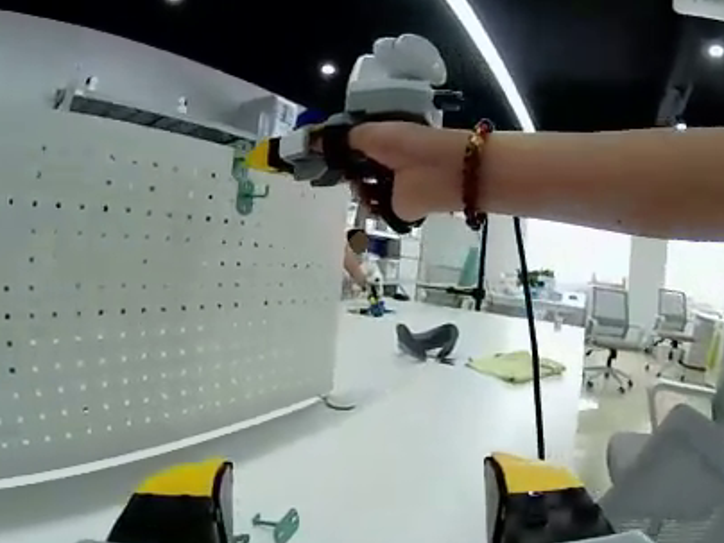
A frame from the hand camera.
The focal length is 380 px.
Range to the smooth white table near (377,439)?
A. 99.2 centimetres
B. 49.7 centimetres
B. 49.7 centimetres
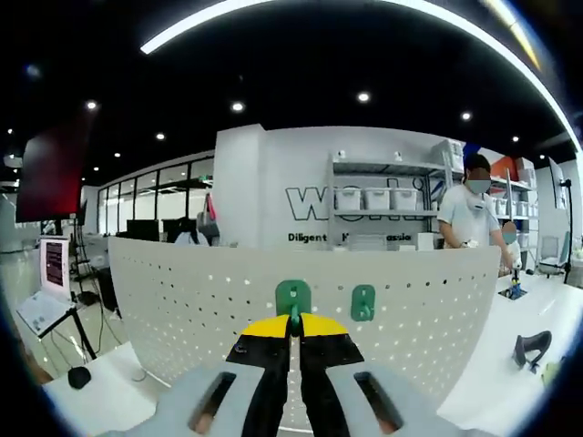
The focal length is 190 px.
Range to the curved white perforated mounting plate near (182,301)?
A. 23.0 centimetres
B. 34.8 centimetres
A. 23.0 centimetres
